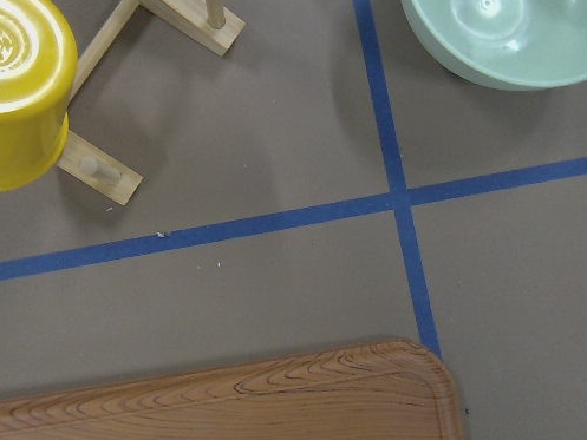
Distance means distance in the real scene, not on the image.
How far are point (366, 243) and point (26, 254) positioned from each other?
18.8cm

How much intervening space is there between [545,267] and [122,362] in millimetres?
244

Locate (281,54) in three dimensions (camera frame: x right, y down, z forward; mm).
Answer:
(-7, -95, 313)

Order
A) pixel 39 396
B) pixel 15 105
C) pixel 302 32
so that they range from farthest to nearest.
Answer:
pixel 302 32
pixel 39 396
pixel 15 105

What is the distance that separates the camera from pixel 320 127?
0.313 meters

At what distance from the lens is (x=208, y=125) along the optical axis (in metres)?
0.308

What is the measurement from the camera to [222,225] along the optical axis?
0.306 metres

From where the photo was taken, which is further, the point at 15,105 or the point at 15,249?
the point at 15,249

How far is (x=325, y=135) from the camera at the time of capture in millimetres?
313

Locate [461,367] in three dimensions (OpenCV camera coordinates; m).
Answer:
(0.094, 0.083, 0.312)

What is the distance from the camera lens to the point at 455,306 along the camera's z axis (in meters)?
0.314

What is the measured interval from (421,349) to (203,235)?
0.442 feet

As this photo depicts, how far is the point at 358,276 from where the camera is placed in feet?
1.019

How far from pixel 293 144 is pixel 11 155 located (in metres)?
0.148

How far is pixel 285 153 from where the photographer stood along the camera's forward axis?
31.1cm

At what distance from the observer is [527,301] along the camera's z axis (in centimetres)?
31.7

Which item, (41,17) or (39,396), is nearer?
(41,17)

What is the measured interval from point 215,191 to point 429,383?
156mm

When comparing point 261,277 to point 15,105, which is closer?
point 15,105

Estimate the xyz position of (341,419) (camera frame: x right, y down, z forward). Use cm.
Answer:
(2.5, 10.5, 29.2)

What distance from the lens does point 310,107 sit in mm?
313

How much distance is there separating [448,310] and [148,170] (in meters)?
0.186

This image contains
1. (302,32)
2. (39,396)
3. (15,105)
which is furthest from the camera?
(302,32)
